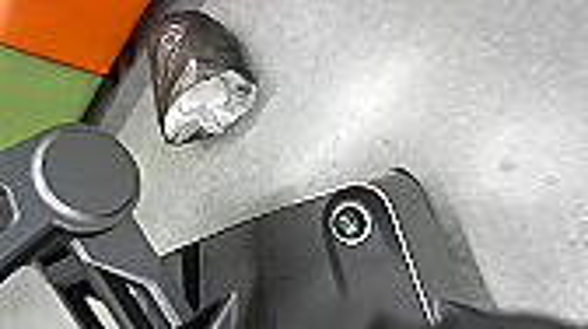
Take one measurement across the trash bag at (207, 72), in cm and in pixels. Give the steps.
Physical size ≈ 24.3 cm
Edges: (156, 80), (246, 67)
Apparent size = √((246 − 156)² + (80 − 67)²) = 91 px
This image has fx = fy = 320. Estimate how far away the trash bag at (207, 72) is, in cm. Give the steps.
Depth = focal length × physical size ÷ apparent size = 320 × 24.3 ÷ 91 = 85.5 cm
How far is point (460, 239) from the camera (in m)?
0.585
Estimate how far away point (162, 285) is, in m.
0.399
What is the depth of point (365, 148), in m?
0.707
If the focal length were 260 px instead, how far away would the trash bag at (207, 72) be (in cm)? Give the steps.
Depth = focal length × physical size ÷ apparent size = 260 × 24.3 ÷ 91 = 69.4 cm
